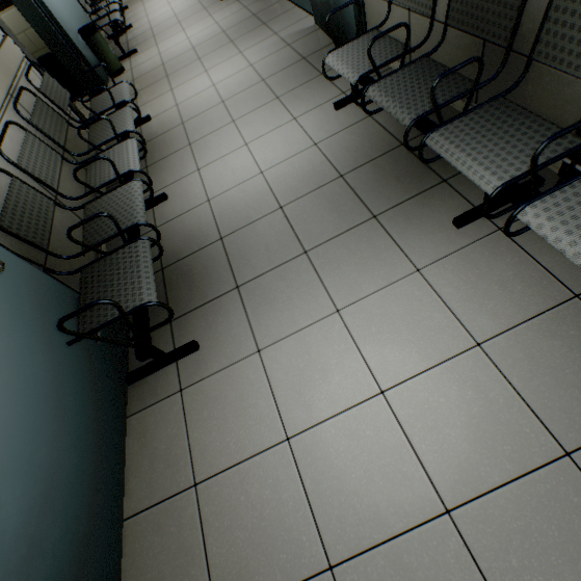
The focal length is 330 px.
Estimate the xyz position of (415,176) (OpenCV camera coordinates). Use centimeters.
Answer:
(84, -77, 221)

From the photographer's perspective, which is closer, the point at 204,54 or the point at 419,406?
the point at 419,406

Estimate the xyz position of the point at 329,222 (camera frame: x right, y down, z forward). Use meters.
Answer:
(0.27, -0.46, 2.23)

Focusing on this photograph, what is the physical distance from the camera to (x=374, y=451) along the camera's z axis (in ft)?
4.76

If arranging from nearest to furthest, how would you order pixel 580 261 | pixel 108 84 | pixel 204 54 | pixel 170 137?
pixel 580 261
pixel 170 137
pixel 204 54
pixel 108 84

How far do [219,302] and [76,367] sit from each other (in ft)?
2.73

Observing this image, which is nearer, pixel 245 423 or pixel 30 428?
pixel 30 428

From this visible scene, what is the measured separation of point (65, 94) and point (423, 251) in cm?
384

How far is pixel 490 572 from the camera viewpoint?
115 centimetres

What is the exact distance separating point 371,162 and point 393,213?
54 centimetres

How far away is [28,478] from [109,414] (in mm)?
507

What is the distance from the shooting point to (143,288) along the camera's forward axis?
5.81 ft

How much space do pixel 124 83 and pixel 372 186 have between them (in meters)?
3.06

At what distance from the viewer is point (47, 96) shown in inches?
120

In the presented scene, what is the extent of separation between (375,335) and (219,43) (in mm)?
4902

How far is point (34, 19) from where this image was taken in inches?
165

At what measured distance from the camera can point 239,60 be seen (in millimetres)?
4099

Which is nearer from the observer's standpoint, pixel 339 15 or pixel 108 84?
pixel 339 15

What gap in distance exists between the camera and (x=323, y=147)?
2.68 metres

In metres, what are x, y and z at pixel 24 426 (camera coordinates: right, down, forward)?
(-1.06, 0.54, 1.35)

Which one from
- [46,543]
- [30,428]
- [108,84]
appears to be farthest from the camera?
[108,84]

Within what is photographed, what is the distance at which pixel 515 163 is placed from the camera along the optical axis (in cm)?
143

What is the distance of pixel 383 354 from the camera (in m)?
1.66
